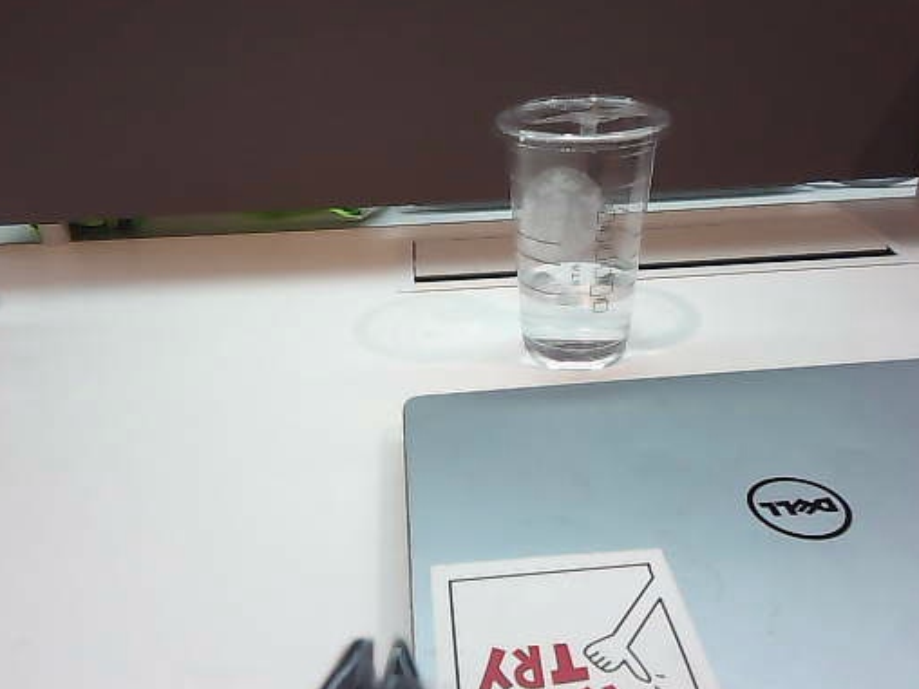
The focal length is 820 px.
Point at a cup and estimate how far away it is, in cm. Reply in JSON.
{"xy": [581, 234], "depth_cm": 44.8}
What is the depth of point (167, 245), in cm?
71.0
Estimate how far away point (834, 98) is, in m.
0.699
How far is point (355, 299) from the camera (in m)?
0.596
